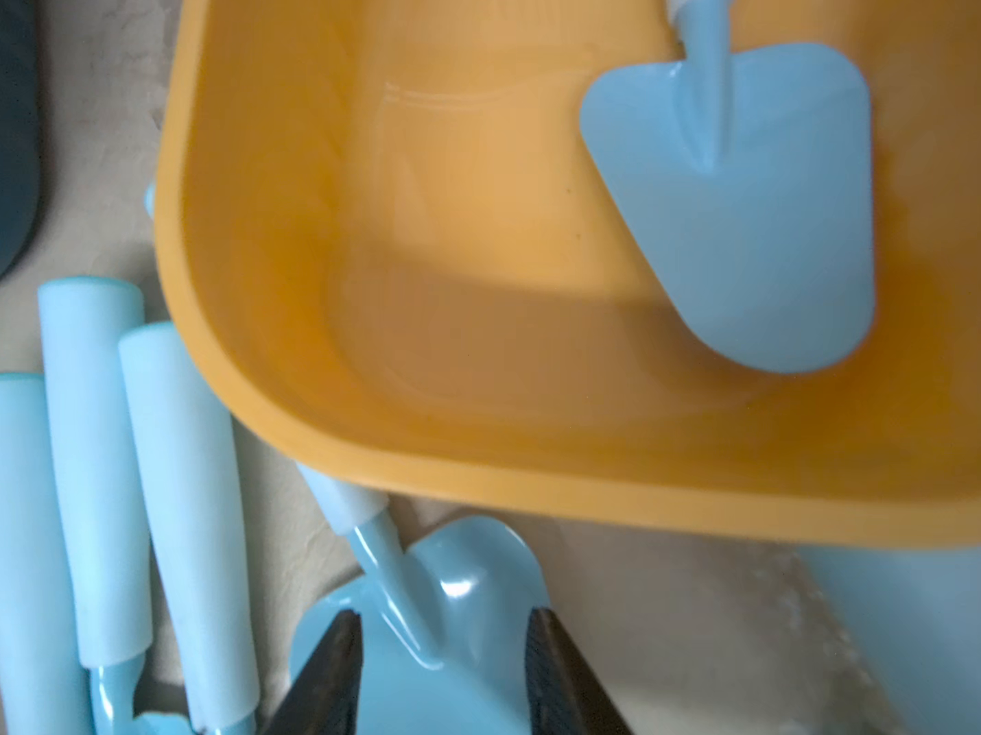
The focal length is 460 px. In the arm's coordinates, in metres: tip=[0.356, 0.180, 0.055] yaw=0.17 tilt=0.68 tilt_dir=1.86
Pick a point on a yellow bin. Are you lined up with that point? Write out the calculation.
Yellow bin: pixel (424, 315)
Where the gripper would land, going straight down: (457, 605)
Offset right in the picture ≈ -0.009 m
Offset up in the picture ≈ 0.078 m
Picture right, in the arm's axes = (cos(yaw), sin(yaw)) = (cos(0.17), sin(0.17)) = (0.986, 0.169)
Picture up, in the arm's axes = (-sin(yaw), cos(yaw)) = (-0.169, 0.986)
Move = offset right · picture right + offset up · picture up = -0.009 · (0.986, 0.169) + 0.078 · (-0.169, 0.986) = (-0.022, 0.075) m
New position = tip + move = (0.356, 0.180) + (-0.022, 0.075) = (0.334, 0.255) m
Distance to move = √((-0.022)² + 0.075²) = 0.078 m
Lined up (within 0.02 m)? 0.078 ≥ 0.02, so no
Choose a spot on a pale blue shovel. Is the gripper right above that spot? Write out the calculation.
Pale blue shovel: pixel (726, 140)
Where the gripper would land, going straight down: (457, 605)
Offset right in the picture ≈ 0.074 m
Offset up in the picture ≈ 0.115 m
Picture right, in the arm's axes = (cos(yaw), sin(yaw)) = (cos(0.17), sin(0.17)) = (0.986, 0.169)
Picture up, in the arm's axes = (-sin(yaw), cos(yaw)) = (-0.169, 0.986)
Move = offset right · picture right + offset up · picture up = 0.074 · (0.986, 0.169) + 0.115 · (-0.169, 0.986) = (0.054, 0.126) m
New position = tip + move = (0.356, 0.180) + (0.054, 0.126) = (0.410, 0.306) m
Distance to move = √(0.054² + 0.126²) = 0.137 m
Lined up (within 0.02 m)? 0.137 ≥ 0.02, so no
